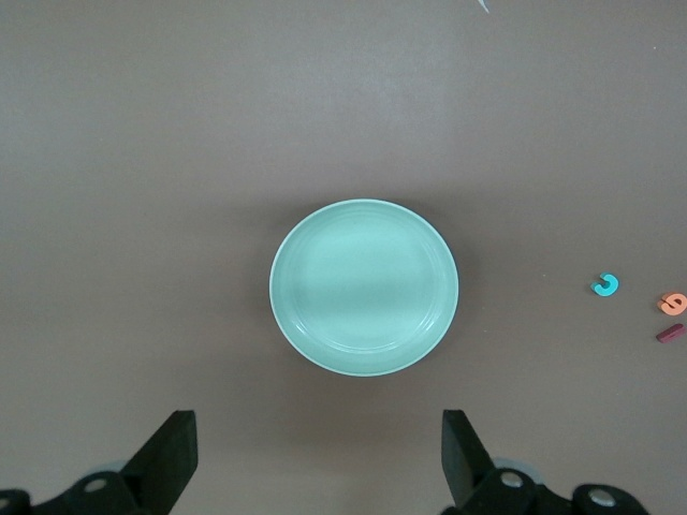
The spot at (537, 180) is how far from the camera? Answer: Roughly 17 inches.
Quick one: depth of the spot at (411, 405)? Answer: Roughly 20 inches.
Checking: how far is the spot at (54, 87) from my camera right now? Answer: Roughly 16 inches.
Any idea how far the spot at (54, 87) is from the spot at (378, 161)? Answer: Roughly 13 inches.
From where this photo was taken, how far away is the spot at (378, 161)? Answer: Roughly 17 inches.
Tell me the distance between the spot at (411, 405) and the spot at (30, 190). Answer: Roughly 19 inches.
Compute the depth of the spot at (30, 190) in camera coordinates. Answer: Roughly 17 inches.
